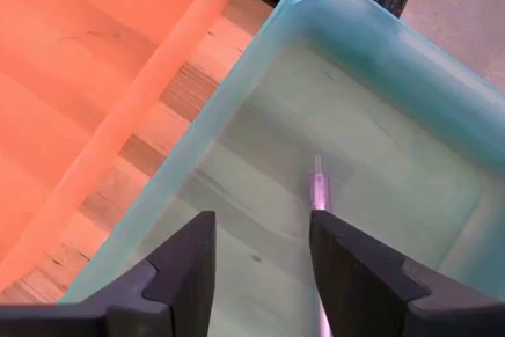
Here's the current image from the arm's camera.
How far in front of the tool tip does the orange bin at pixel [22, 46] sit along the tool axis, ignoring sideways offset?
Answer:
About 16.3 cm along the axis.
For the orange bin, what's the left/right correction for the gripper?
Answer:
I'd say 15.1 cm to the left.
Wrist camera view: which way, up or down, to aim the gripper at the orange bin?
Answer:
Nudge it up.
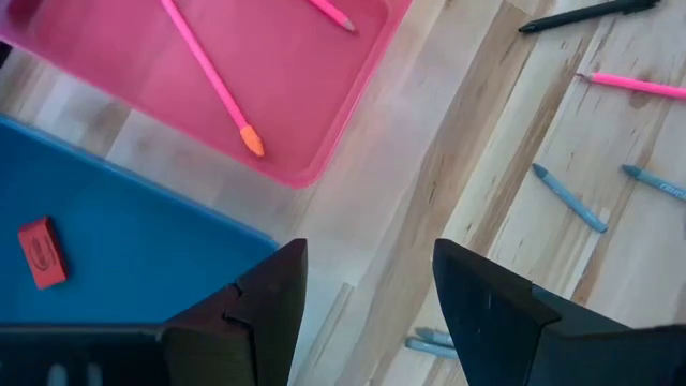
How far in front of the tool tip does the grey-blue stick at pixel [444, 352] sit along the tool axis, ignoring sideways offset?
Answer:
About 13.2 cm along the axis.
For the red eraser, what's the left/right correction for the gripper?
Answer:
I'd say 23.5 cm to the left.
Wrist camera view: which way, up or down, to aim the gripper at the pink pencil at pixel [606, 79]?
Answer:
Nudge it up.
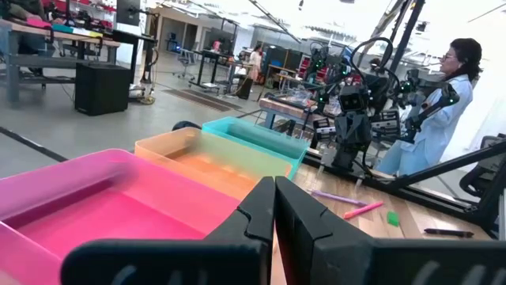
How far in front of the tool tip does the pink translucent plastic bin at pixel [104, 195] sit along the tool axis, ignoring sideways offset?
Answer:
About 23.8 cm along the axis.
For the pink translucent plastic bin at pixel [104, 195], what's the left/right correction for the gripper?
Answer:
I'd say 23.8 cm to the left.
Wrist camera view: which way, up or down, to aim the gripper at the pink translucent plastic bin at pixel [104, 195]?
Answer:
Nudge it down.
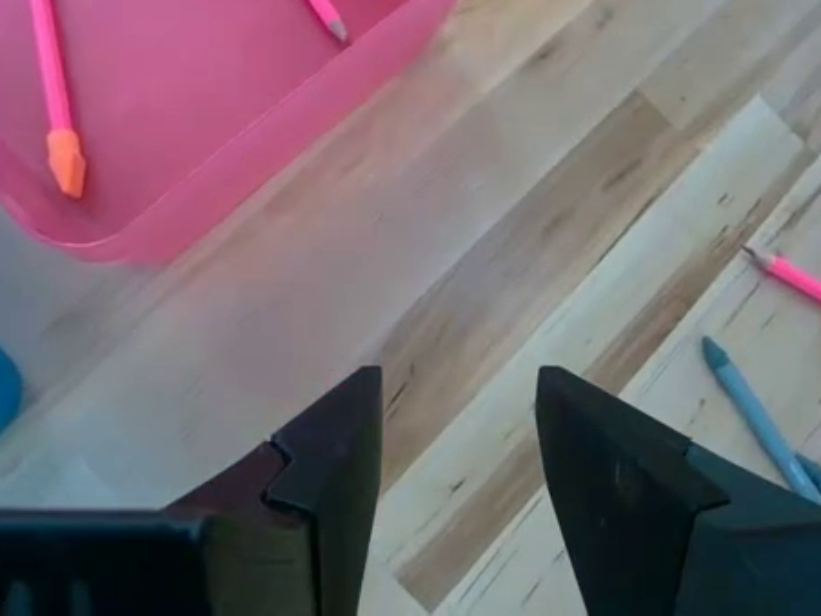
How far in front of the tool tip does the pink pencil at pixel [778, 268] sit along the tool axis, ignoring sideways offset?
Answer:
About 16.0 cm along the axis.
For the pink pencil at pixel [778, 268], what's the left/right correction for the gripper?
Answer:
I'd say 15.5 cm to the right.
